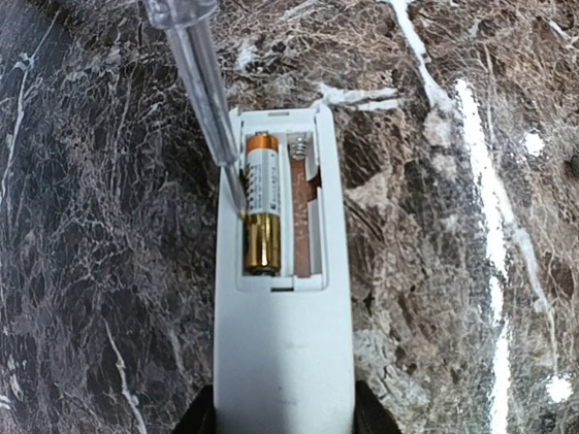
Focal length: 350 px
measured depth of pixel (x=290, y=91)	13 cm
camera-to-pixel (x=228, y=136) distance	8 cm
which farther pixel (x=321, y=273) or pixel (x=46, y=264)	Pixel (x=46, y=264)
nearest to cam (pixel (x=440, y=185)|pixel (x=38, y=141))	Pixel (x=440, y=185)
